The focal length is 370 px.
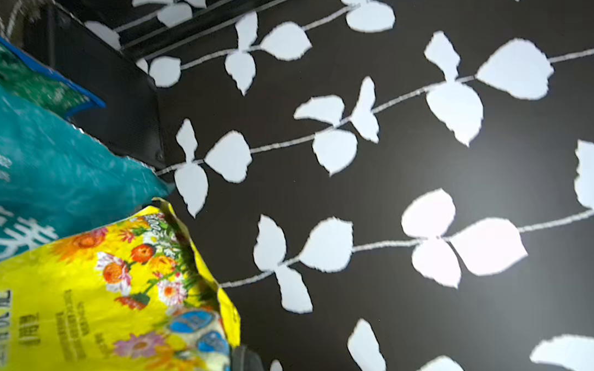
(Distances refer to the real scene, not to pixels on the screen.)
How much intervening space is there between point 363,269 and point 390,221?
87 mm

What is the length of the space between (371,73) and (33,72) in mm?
589

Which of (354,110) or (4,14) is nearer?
(4,14)

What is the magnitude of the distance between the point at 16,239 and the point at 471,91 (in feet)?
2.213

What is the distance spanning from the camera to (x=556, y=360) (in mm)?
589

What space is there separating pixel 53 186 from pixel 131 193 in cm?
5.8

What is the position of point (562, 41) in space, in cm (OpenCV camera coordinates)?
(40.5, -21.5, 65.5)

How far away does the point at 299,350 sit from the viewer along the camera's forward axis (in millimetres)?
653

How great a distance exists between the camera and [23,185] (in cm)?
18.3

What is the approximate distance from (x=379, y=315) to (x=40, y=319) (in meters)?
0.592

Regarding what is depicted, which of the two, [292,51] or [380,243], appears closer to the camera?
[380,243]

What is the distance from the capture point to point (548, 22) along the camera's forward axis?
66.4cm

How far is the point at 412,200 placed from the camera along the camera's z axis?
65.7cm

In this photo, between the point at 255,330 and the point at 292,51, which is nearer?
the point at 255,330

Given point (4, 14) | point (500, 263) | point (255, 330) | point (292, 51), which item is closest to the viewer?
point (4, 14)

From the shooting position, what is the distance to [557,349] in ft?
1.942

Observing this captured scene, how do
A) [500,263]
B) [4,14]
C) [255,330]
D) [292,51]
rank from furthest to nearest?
[292,51]
[255,330]
[500,263]
[4,14]

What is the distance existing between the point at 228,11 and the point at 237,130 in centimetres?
25.6

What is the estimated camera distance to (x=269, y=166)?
28.22 inches

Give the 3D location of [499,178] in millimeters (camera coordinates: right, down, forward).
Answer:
(300, -14, 639)

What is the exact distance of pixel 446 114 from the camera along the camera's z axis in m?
0.669

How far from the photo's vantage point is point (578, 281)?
600mm

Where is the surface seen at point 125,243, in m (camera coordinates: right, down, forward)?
(-0.066, 0.021, 0.135)
